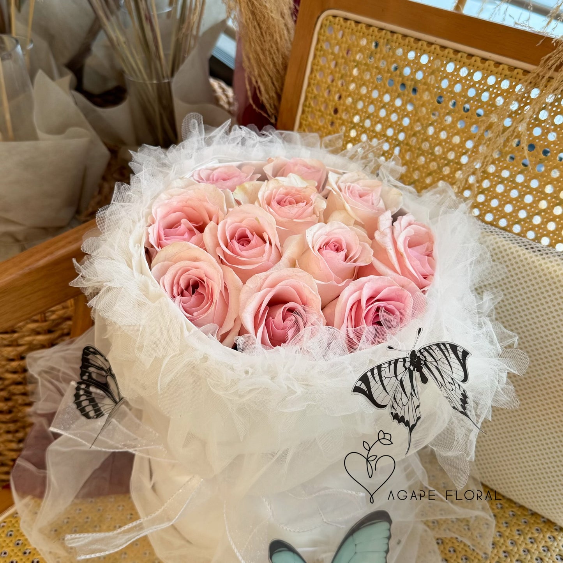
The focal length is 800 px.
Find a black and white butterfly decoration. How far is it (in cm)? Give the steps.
Location: (405, 382)
Opposite edges: (353, 392), (466, 367)
Span in pixels = √((466 - 353)² + (392 - 367)²) = 116 px
Physical span ≈ 7.3 cm
Distance = focal length · physical span / span in pixels = 800 · 7.3 / 116 = 50.3 cm
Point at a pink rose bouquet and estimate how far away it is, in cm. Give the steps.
Location: (290, 253)
Opposite edges: (145, 237), (434, 271)
Span in pixels = √((434 - 145)² + (271 - 237)²) = 291 px
Physical span ≈ 19.5 cm
Distance = focal length · physical span / span in pixels = 800 · 19.5 / 291 = 53.6 cm
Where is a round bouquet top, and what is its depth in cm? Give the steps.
Location: (294, 298)
Opposite edges: (91, 237), (513, 369)
Span in pixels = √((513 - 91)² + (369 - 237)²) = 442 px
Physical span ≈ 28.9 cm
Distance = focal length · physical span / span in pixels = 800 · 28.9 / 442 = 52.3 cm
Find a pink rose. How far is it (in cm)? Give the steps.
Location: (200, 288)
Opposite edges: (165, 247), (238, 332)
Span in pixels = √((238 - 165)² + (332 - 247)²) = 112 px
Physical span ≈ 7.2 cm
Distance = focal length · physical span / span in pixels = 800 · 7.2 / 112 = 51.4 cm
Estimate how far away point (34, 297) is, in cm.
63.3
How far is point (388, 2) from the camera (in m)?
0.616
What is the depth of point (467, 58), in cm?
60.3
